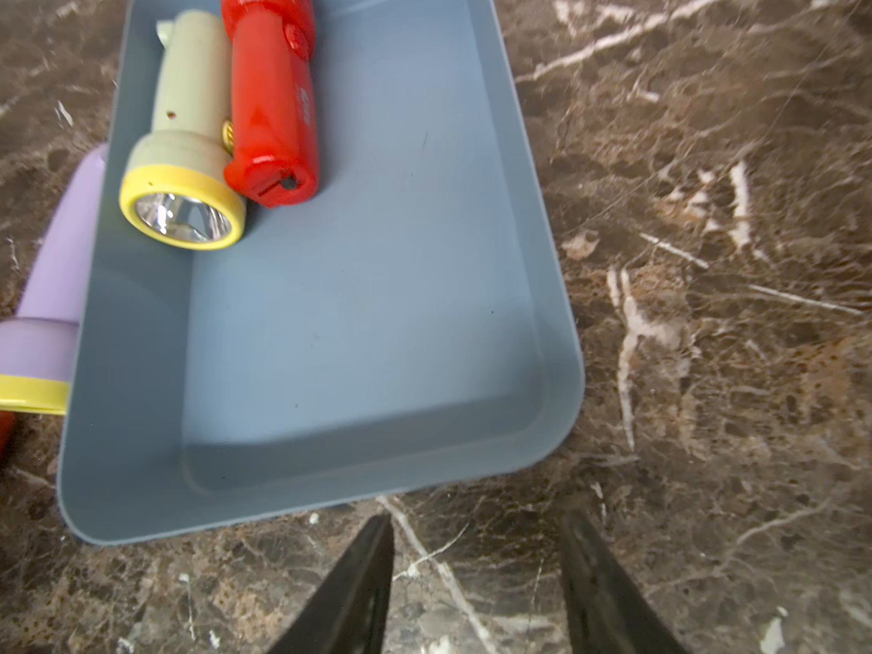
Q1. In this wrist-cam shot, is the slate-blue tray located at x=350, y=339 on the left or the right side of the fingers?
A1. left

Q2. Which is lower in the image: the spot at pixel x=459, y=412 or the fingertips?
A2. the fingertips

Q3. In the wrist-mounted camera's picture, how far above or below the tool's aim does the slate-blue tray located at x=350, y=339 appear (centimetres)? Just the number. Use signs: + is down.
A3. -0.7

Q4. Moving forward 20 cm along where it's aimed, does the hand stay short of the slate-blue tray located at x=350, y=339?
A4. no

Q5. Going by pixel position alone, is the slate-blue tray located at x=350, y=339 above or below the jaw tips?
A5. above

